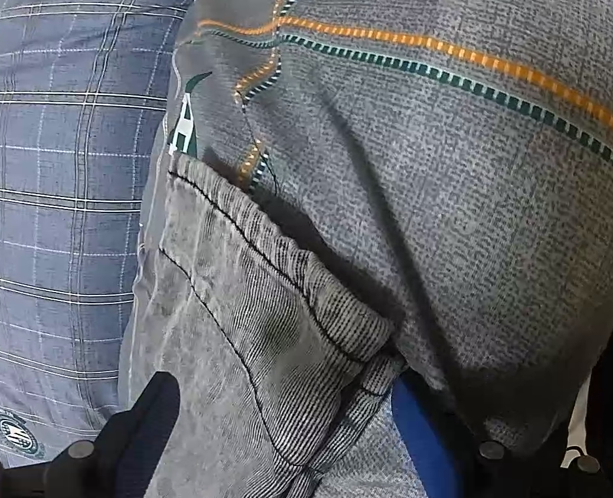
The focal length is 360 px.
The nearer to the camera, of the spot at (51, 410) and the spot at (360, 285), is the spot at (360, 285).
Between the spot at (6, 133) and the spot at (500, 424), the object deeper in the scene is the spot at (6, 133).
The spot at (3, 94) lies at roughly 0.351 meters from the camera.
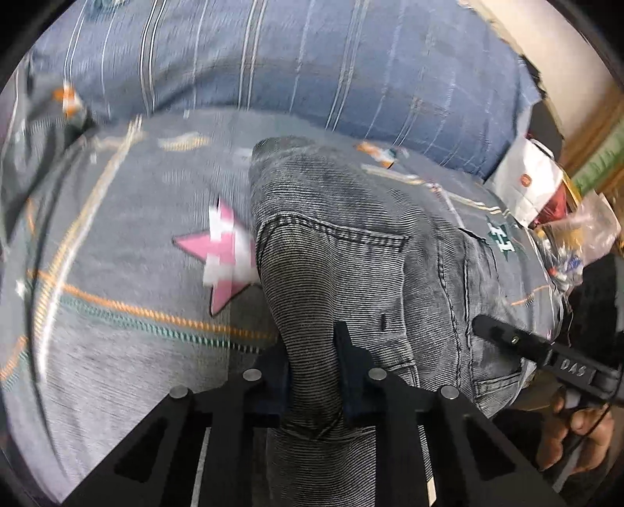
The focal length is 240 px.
The nearer to the camera, of the spot at (256, 351) and the spot at (199, 181), is the spot at (256, 351).
Between the spot at (329, 451) and the spot at (472, 178), the object deeper in the scene is the spot at (472, 178).
The spot at (209, 216) lies at roughly 0.179 meters from the camera.
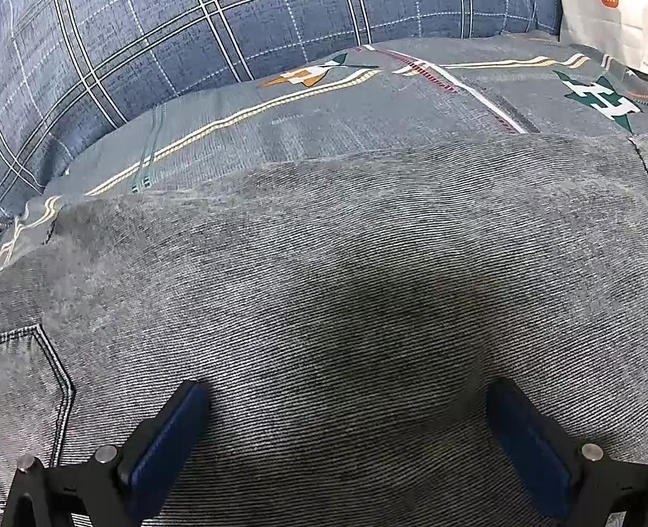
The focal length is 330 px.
The nearer to the camera, of the spot at (105, 105) and the spot at (444, 207), is the spot at (444, 207).
Between the spot at (165, 261) and the spot at (474, 131), the object deeper in the scene is the spot at (474, 131).
The spot at (308, 141) lies at roughly 0.178 meters from the camera.
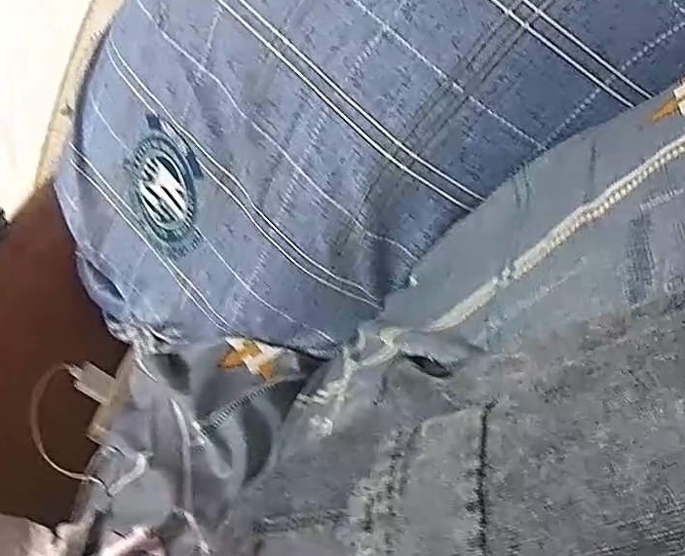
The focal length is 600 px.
The nearer to the camera, of the spot at (527, 140) and the spot at (289, 300), is the spot at (527, 140).
Between the spot at (137, 186) and the spot at (116, 370), the object deeper in the scene is the spot at (116, 370).
The spot at (604, 152) lies at roughly 0.325 meters from the camera.
